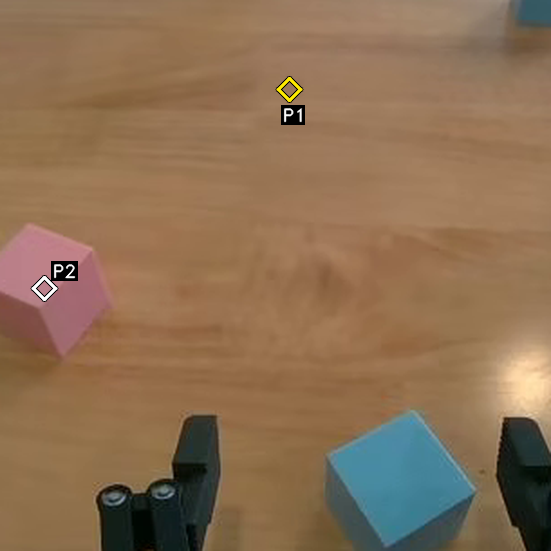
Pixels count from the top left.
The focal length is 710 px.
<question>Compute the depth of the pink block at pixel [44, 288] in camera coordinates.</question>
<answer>9.4 inches</answer>
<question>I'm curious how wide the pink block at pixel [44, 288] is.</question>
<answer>1.6 inches</answer>
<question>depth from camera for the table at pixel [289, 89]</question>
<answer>14.5 inches</answer>
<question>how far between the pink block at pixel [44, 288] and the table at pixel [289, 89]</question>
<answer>7.1 inches</answer>
